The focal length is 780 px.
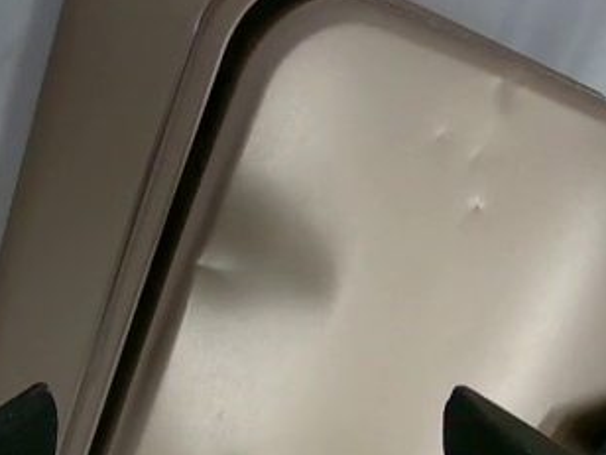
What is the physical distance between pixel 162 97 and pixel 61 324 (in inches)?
2.41

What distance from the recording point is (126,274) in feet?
0.535

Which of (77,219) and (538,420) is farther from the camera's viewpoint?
(538,420)

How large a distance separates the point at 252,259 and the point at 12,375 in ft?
0.269

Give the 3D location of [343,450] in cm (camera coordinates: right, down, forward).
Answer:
(1.0, 5.4, 18.5)

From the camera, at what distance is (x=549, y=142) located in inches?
7.01

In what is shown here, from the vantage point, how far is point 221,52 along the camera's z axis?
15.0 centimetres

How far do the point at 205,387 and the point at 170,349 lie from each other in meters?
0.013

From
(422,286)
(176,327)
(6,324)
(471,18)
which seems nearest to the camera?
(176,327)

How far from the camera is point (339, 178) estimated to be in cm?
16.0

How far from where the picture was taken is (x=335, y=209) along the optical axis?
0.162 meters

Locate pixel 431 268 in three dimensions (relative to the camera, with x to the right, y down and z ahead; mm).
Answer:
(29, 10, 176)

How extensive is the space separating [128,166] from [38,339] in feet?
0.180

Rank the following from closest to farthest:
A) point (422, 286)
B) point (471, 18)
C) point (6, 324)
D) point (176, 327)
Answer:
point (176, 327), point (422, 286), point (6, 324), point (471, 18)

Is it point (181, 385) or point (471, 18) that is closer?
point (181, 385)

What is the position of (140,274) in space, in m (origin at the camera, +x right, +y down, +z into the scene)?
(-0.034, 0.010, 0.160)

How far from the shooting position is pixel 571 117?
0.586 feet

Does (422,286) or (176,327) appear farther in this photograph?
(422,286)

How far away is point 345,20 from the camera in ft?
0.495

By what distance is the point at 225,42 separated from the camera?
150 millimetres

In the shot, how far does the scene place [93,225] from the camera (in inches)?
6.79

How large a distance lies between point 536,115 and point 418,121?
0.098ft

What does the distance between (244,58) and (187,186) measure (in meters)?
0.027
